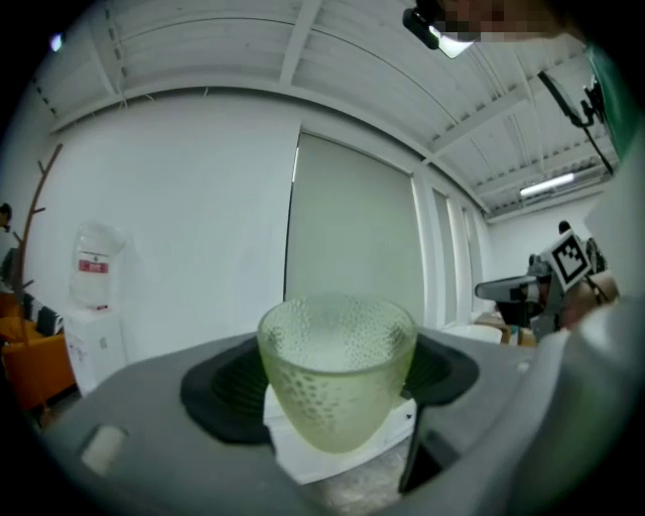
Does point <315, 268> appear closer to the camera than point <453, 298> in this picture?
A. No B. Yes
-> B. Yes
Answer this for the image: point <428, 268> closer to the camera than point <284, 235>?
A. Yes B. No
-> B. No
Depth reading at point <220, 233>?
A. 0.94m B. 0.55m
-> A. 0.94m
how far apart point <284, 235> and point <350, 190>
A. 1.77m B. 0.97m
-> B. 0.97m
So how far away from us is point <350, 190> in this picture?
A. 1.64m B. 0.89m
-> A. 1.64m
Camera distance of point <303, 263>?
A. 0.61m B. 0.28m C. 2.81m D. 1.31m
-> D. 1.31m
